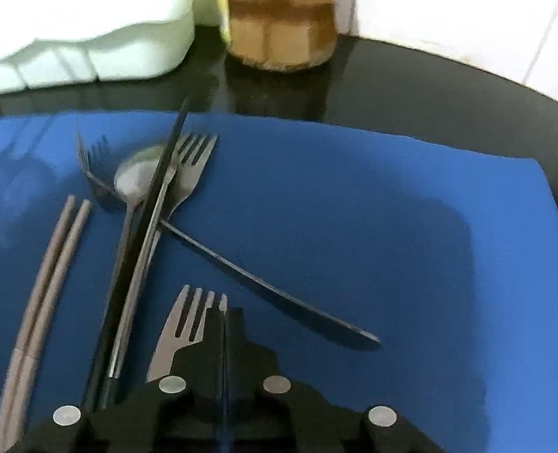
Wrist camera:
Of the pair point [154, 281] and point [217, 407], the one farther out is point [154, 281].
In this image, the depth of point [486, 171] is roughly 192 millimetres.
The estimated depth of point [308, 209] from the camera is 169 millimetres.
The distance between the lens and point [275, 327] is 139 millimetres.
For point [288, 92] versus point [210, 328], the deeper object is point [288, 92].
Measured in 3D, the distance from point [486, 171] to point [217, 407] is 209 millimetres.
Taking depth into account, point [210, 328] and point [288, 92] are 168 millimetres apart.
